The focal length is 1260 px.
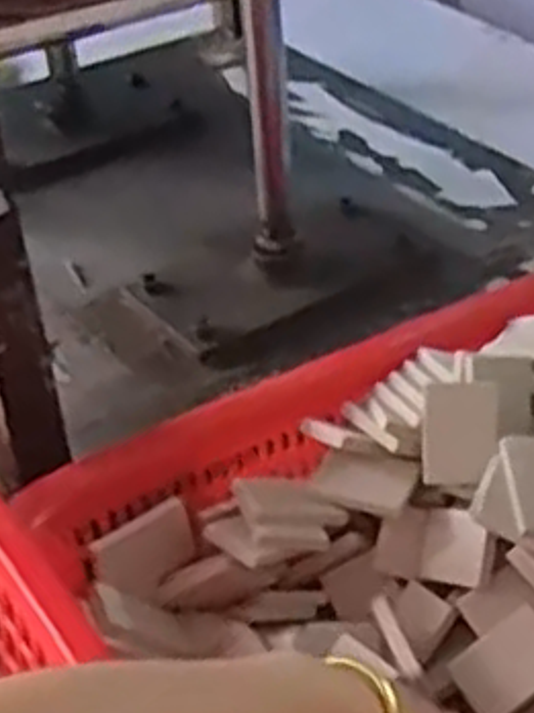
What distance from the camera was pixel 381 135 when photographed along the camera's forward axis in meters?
1.11

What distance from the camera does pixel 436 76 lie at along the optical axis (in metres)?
1.37

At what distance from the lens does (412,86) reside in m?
1.37

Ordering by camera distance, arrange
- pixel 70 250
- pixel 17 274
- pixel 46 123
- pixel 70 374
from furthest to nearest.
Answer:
pixel 46 123
pixel 70 250
pixel 70 374
pixel 17 274

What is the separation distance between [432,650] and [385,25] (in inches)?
34.52

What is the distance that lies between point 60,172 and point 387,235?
0.963ft

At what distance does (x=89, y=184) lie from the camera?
1.05 m

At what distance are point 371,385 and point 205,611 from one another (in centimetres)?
15.7

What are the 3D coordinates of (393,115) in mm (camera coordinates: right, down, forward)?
(114, -216, 1140)

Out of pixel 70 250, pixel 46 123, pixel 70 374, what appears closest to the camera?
pixel 70 374

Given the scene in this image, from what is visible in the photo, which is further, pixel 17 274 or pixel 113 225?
pixel 113 225

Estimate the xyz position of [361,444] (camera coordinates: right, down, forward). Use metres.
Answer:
(0.051, 0.048, 0.678)

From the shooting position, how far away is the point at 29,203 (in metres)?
1.01

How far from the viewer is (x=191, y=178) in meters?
1.02

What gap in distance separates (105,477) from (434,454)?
0.17 m

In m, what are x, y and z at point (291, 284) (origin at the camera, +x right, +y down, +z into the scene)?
(0.018, -0.049, 0.880)

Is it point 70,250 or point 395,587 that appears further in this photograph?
point 70,250

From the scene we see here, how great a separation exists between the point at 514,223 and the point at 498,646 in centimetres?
41.5

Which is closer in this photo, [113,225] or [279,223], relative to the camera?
[279,223]

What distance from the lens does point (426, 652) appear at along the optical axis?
64.0 centimetres

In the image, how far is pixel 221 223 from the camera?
3.173 feet

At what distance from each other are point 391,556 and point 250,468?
0.10 m

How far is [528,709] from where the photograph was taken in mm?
610
